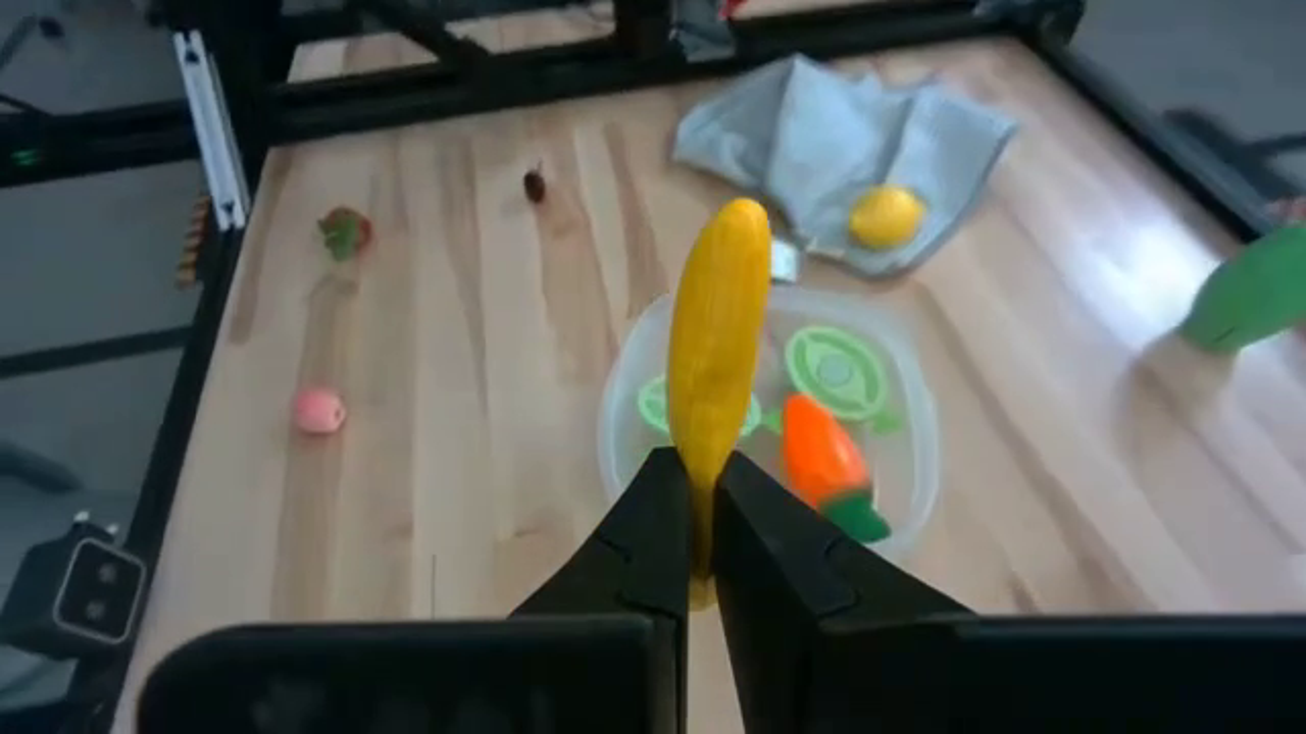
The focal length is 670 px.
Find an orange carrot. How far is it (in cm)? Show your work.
Pixel: (821, 459)
Endpoints: (784, 408), (872, 540)
Apparent size = sqrt((872 - 784)**2 + (540 - 408)**2) = 159 px
Real size ~ 8.3 cm
Depth = focal length * real size / apparent size = 670 * 8.3 / 159 = 35.0 cm
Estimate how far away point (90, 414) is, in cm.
145.3
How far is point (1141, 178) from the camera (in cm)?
52.8
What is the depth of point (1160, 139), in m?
0.534
